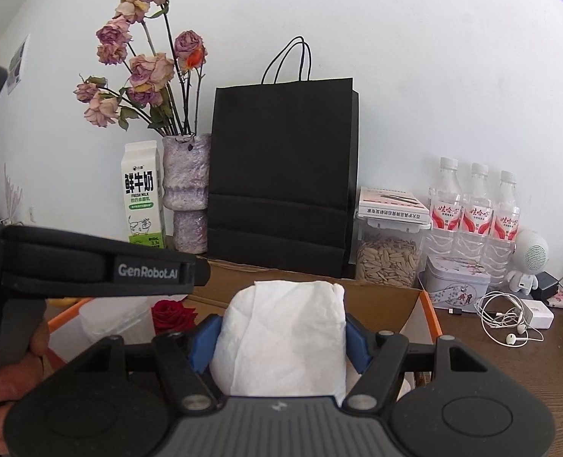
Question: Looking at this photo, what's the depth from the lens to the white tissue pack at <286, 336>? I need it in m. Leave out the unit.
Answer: 0.114

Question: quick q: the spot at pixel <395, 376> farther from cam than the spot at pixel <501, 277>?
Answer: no

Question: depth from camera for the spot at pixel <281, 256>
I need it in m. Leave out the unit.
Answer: 0.476

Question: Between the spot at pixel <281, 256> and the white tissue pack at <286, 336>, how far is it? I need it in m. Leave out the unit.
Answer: 0.362

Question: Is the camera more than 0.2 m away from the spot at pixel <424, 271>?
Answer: yes

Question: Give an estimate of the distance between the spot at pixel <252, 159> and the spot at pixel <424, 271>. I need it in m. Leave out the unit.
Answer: 0.338

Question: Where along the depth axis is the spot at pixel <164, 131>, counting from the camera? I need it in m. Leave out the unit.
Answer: 0.518

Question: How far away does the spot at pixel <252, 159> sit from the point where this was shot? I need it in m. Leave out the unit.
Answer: 0.463

